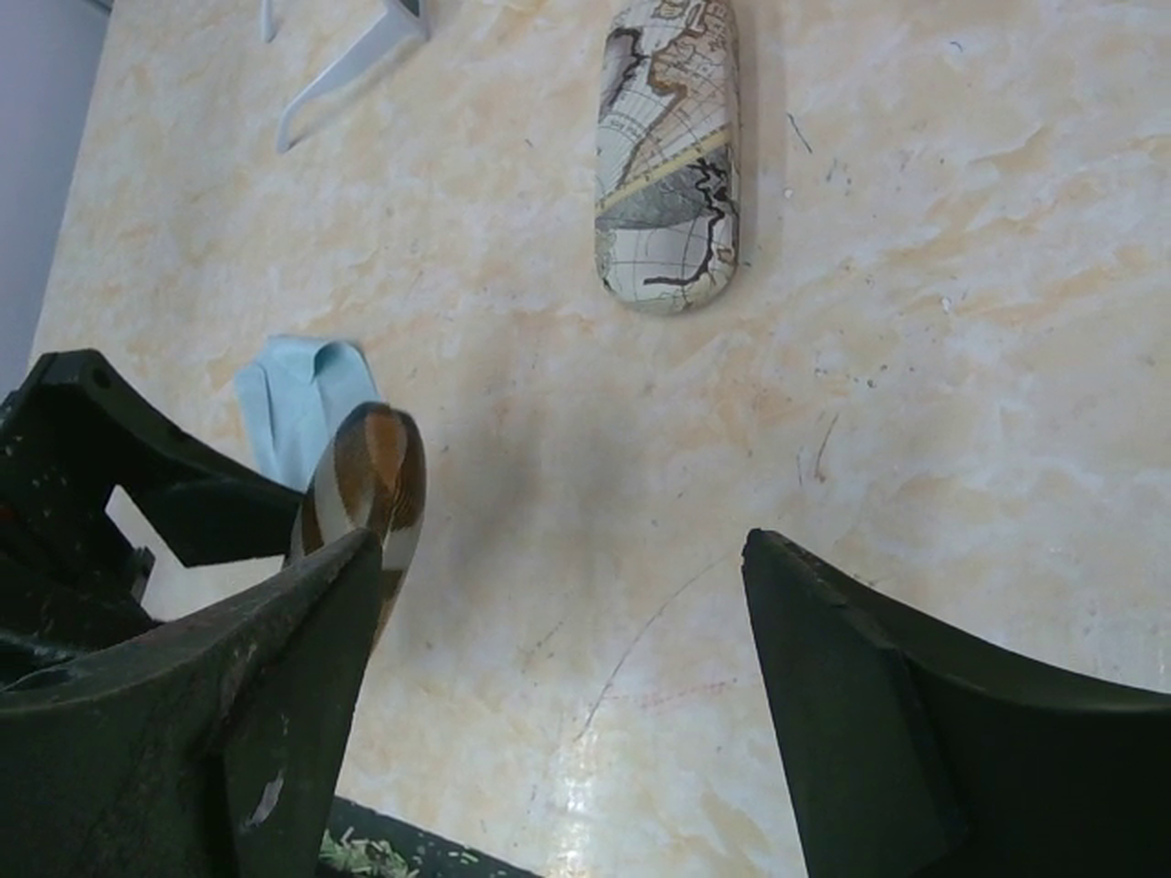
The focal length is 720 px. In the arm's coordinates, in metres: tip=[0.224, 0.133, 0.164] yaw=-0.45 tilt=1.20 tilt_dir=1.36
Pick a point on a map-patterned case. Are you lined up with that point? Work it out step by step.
Map-patterned case: pixel (668, 117)
Spot straight below the gripper: (781, 587)
Gap right in the picture ≈ -0.022 m
Gap up in the picture ≈ 0.194 m
Picture right, in the arm's axes = (cos(yaw), sin(yaw)) = (cos(-0.45), sin(-0.45)) = (0.900, -0.435)
Picture up, in the arm's axes = (-sin(yaw), cos(yaw)) = (0.435, 0.900)
Move = gap right * picture right + gap up * picture up = -0.022 * (0.900, -0.435) + 0.194 * (0.435, 0.900) = (0.065, 0.184) m
Target = tip + move = (0.224, 0.133) + (0.065, 0.184) = (0.289, 0.317) m
Distance to move = sqrt(0.065^2 + 0.184^2) = 0.195 m
Lined up (within 0.02 m)? 0.195 >= 0.02, so no
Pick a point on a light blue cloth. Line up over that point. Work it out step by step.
Light blue cloth: pixel (302, 385)
Spot straight below the gripper: (781, 587)
Gap right in the picture ≈ -0.294 m
Gap up in the picture ≈ 0.136 m
Picture right, in the arm's axes = (cos(yaw), sin(yaw)) = (cos(-0.45), sin(-0.45)) = (0.900, -0.435)
Picture up, in the arm's axes = (-sin(yaw), cos(yaw)) = (0.435, 0.900)
Move = gap right * picture right + gap up * picture up = -0.294 * (0.900, -0.435) + 0.136 * (0.435, 0.900) = (-0.205, 0.250) m
Target = tip + move = (0.224, 0.133) + (-0.205, 0.250) = (0.019, 0.383) m
Distance to move = sqrt((-0.205)^2 + 0.250^2) = 0.323 m
Lined up already (within 0.02 m)? 0.323 >= 0.02, so no
